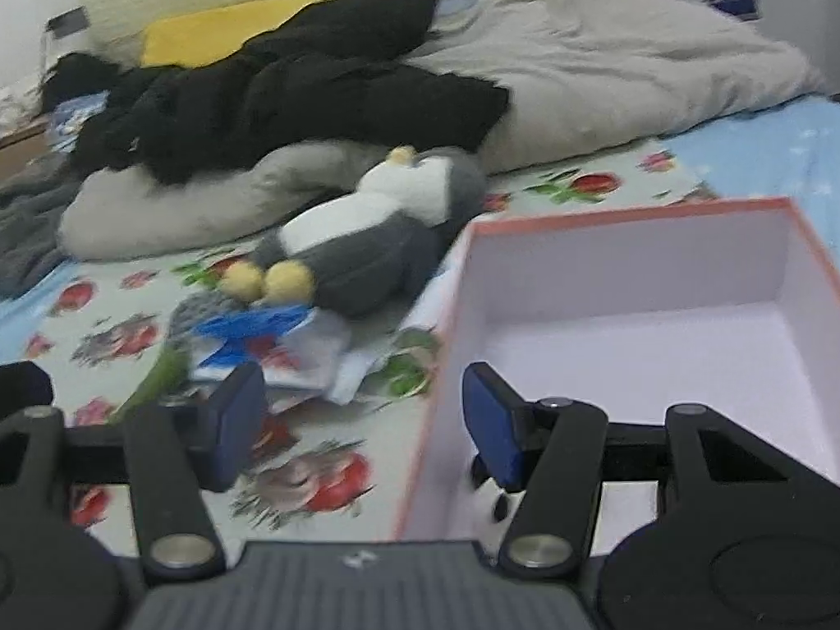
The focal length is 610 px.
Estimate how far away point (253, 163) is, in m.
0.924
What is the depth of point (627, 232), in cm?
50.5
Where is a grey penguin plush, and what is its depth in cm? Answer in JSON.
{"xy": [369, 246], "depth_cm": 60.4}
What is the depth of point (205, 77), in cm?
93.9
